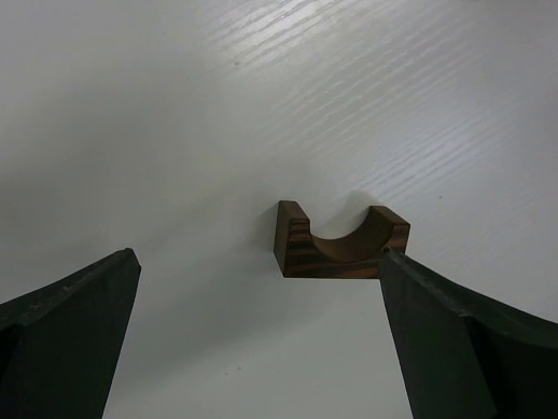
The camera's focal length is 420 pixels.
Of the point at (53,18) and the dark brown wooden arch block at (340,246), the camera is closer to the point at (53,18).
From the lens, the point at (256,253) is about 22 centimetres away.
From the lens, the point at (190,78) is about 19 centimetres away.
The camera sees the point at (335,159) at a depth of 21 centimetres.
